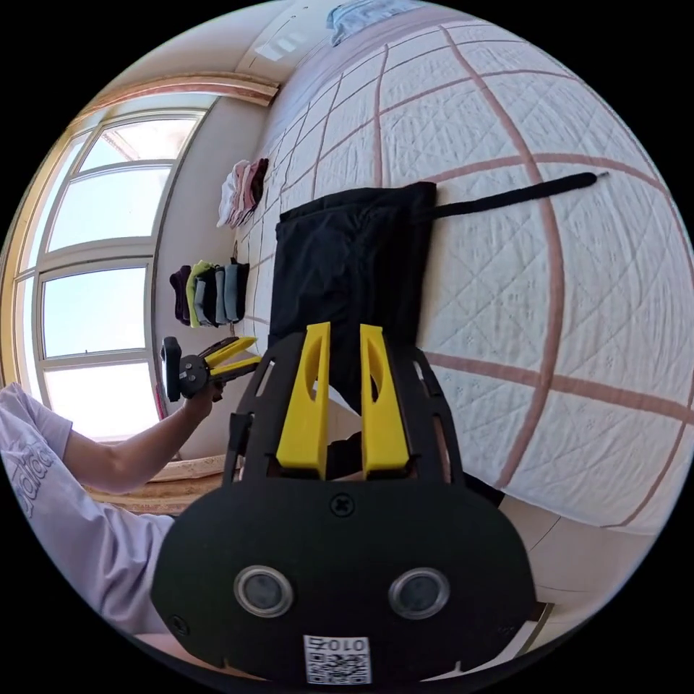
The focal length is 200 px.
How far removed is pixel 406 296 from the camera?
0.601 ft

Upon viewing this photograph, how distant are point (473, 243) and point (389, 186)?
0.13 meters

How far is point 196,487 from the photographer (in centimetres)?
90.4

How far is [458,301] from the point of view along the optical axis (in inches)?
6.03

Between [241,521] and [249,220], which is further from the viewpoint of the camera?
[249,220]

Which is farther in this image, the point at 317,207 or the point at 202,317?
the point at 202,317

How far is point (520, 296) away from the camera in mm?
112

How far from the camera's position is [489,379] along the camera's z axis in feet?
0.46

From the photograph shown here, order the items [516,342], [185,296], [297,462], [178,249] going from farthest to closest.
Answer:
[178,249]
[185,296]
[516,342]
[297,462]

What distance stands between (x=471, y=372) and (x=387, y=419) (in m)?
0.12

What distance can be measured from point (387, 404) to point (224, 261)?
1309 millimetres

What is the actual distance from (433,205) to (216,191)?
140.4cm

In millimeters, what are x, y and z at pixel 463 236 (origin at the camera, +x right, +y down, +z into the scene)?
(98, -100, 139)

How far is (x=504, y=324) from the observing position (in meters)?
0.13

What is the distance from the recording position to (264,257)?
0.53 metres

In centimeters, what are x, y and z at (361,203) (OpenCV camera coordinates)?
(1.6, -18.2, 20.6)

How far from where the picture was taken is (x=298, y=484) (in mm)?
49

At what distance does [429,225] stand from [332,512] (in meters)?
0.22

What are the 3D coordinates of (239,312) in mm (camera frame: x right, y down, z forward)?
(-440, -164, 739)

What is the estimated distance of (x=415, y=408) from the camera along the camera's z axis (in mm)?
75

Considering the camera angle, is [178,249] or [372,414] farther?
[178,249]

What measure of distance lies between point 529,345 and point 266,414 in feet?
0.56

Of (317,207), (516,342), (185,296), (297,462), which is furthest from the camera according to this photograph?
(185,296)
